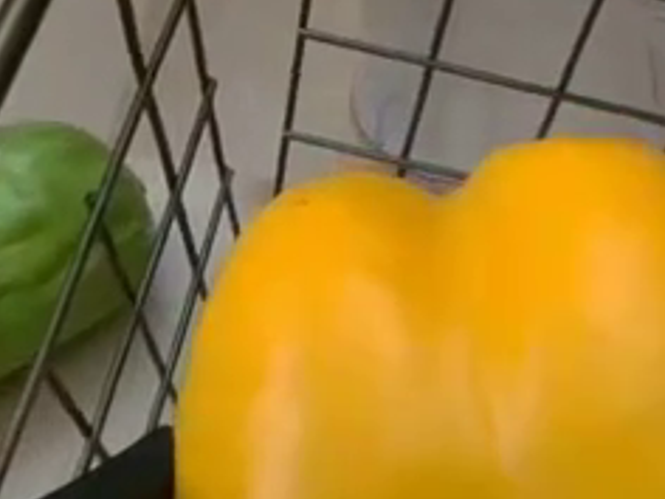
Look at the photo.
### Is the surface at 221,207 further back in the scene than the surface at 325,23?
no

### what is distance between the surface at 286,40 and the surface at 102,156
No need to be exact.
It's about 0.09 m.

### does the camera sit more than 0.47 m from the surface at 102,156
no

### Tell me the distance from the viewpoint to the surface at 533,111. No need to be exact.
Depth: 0.28 m.

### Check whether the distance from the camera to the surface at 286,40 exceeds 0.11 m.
yes

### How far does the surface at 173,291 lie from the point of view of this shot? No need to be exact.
0.23 m, roughly.

